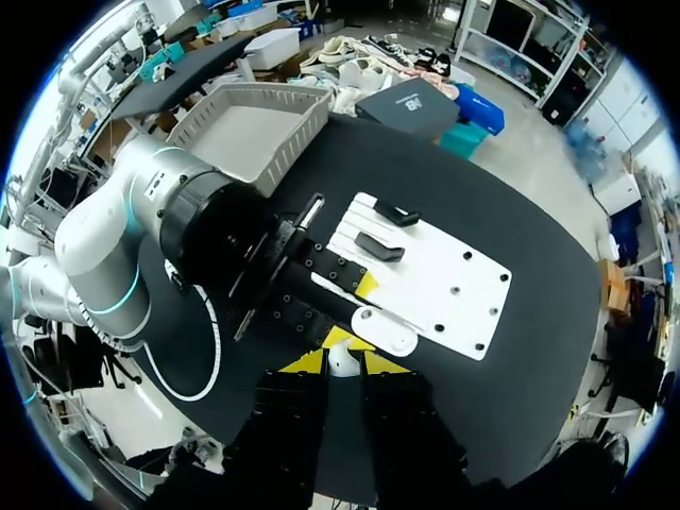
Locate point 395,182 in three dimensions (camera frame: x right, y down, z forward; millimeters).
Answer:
(87, -145, 358)

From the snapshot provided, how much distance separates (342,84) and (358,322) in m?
0.935

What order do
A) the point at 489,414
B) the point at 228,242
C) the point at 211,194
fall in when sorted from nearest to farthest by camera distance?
1. the point at 211,194
2. the point at 228,242
3. the point at 489,414

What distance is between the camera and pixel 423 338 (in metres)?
0.303

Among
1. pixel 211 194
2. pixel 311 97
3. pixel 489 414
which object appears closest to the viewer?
pixel 211 194

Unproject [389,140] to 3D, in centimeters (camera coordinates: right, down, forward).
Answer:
(8.6, -24.4, 37.9)

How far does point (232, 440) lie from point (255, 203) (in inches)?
16.32

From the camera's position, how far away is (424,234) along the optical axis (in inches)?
12.87

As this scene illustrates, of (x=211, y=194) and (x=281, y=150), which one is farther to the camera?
(x=281, y=150)

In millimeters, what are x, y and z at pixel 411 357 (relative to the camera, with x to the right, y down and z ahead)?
(98, 132, 298)

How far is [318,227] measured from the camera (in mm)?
346

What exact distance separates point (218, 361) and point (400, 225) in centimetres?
36.4

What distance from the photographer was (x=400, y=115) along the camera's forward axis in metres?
0.548

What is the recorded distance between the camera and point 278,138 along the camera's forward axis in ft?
1.292

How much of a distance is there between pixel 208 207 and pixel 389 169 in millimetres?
338

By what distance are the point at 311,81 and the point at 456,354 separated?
40.40 inches

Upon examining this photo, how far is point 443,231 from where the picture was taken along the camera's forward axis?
0.335 meters

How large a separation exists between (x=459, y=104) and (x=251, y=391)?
1435 mm

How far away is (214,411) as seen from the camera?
0.291 metres

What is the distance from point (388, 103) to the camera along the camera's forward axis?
1.819 feet

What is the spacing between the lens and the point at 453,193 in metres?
0.349

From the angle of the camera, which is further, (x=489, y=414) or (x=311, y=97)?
(x=311, y=97)

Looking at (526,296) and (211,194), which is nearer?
(211,194)
